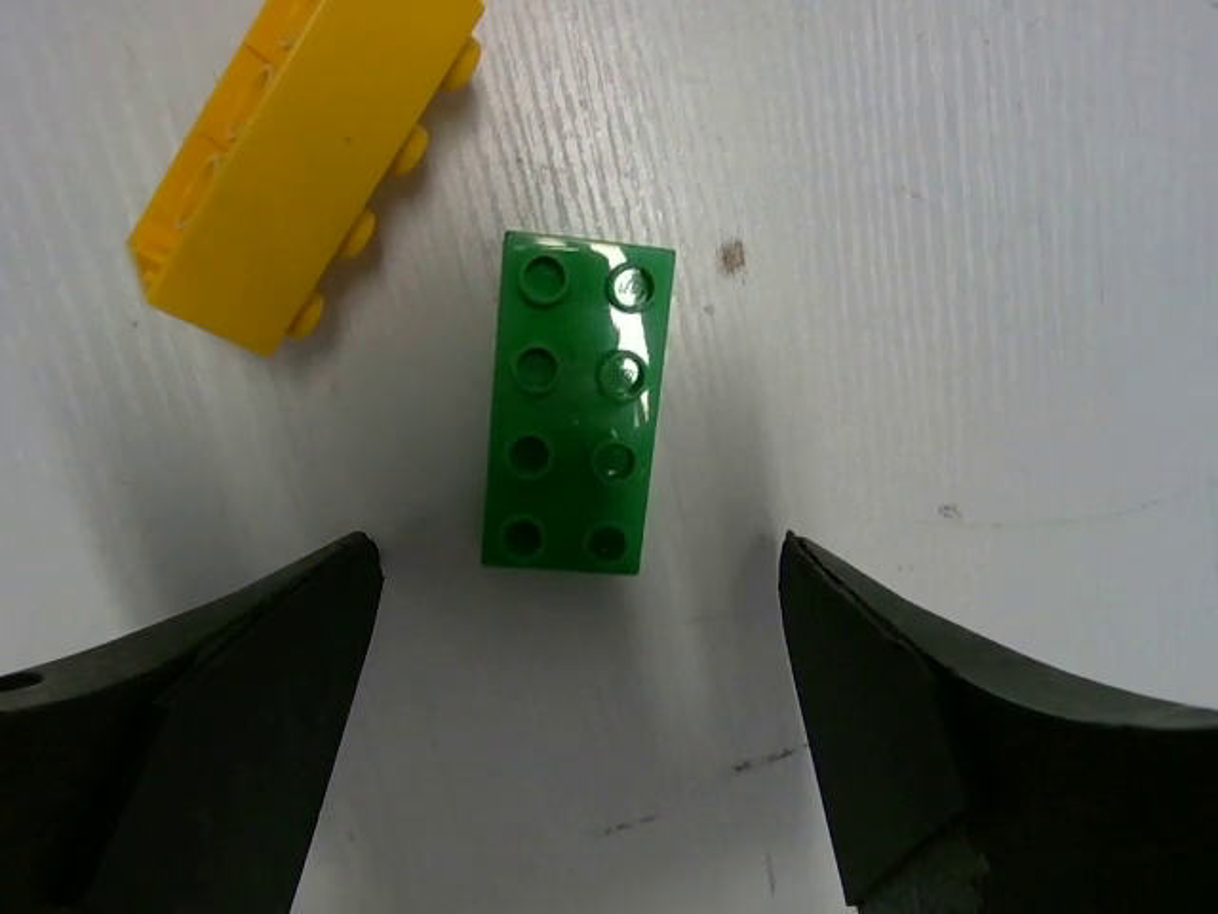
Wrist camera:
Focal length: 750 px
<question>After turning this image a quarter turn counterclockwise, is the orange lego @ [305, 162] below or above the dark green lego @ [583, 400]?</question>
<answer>below</answer>
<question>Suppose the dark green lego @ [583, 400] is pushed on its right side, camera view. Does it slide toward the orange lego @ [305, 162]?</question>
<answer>yes</answer>
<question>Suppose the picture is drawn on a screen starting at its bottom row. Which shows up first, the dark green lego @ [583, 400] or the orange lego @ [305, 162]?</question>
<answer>the dark green lego</answer>
